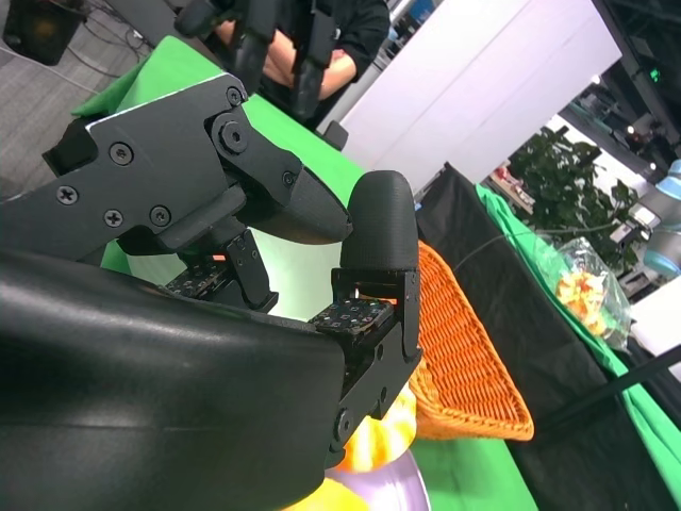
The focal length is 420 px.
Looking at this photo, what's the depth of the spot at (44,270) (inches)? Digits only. 2.6
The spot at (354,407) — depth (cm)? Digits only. 13.2
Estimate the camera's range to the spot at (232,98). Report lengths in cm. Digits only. 11.2
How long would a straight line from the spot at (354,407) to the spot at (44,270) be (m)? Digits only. 0.096
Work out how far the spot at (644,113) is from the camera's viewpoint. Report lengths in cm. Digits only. 514.7
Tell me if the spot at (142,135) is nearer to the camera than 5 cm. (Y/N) N
